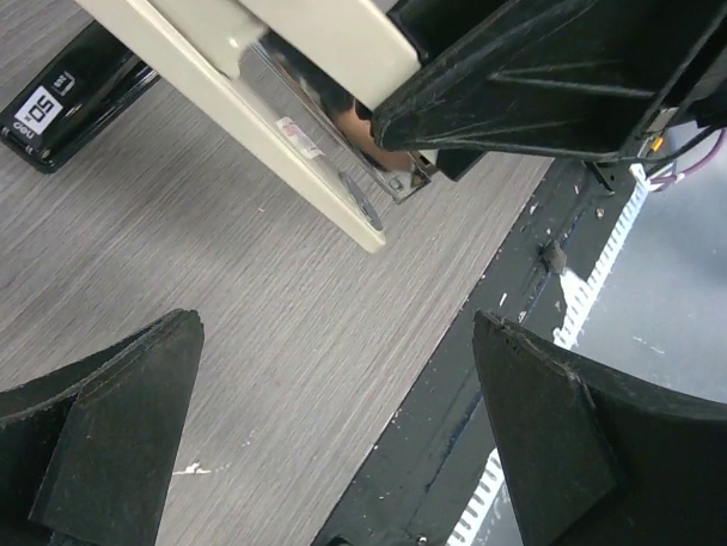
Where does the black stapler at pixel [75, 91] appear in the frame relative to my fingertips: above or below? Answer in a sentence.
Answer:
The black stapler at pixel [75, 91] appears above the fingertips in the frame.
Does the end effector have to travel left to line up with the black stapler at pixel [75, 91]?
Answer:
Yep
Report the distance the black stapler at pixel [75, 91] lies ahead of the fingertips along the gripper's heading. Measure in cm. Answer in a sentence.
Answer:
The axial distance from the jaws to the black stapler at pixel [75, 91] is 13.1 cm.
